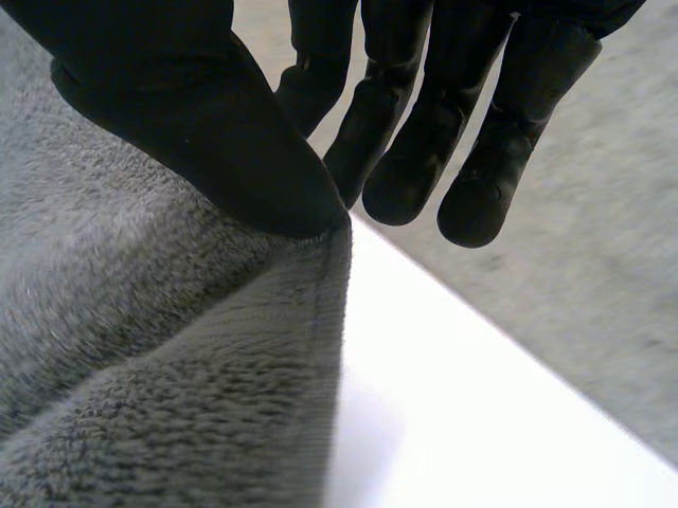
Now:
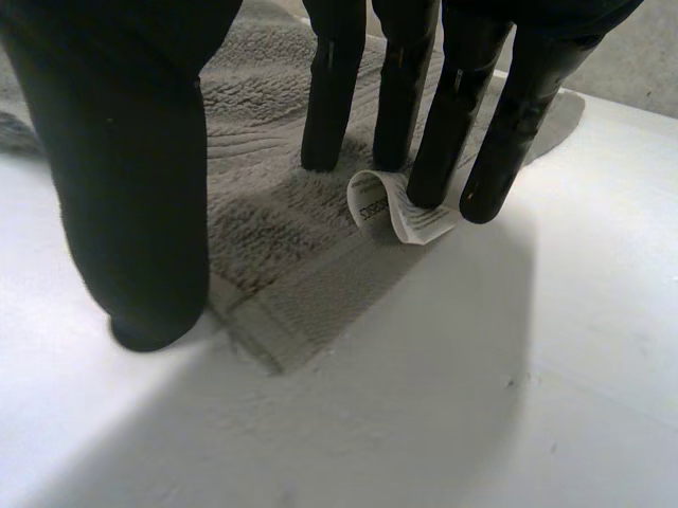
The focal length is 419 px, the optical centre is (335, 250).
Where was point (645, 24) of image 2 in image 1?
[596, 326]
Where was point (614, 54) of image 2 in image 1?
[568, 337]
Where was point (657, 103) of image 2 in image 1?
[595, 394]
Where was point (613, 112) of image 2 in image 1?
[545, 401]
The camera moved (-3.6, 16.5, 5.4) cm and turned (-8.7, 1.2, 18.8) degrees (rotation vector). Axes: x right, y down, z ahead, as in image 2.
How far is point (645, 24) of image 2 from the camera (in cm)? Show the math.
Same point in image 1: (596, 326)
Lens distortion: small
Corrected for the turn = (596, 326) rotated by (8.7, -1.2, -18.8) degrees = (584, 177)
Parallax in y = 177 − 24 = 153 px
Pixels from centre = 177 − 250 = -73 px
Depth = (focal length × move down − pixels from centre × move ahead) / parallax = (419 × 16.5 − (-73) × 5.4) / 153 = (6913.5 − (-394.2)) / 153 = 7307.7 / 153 = 47.8 cm
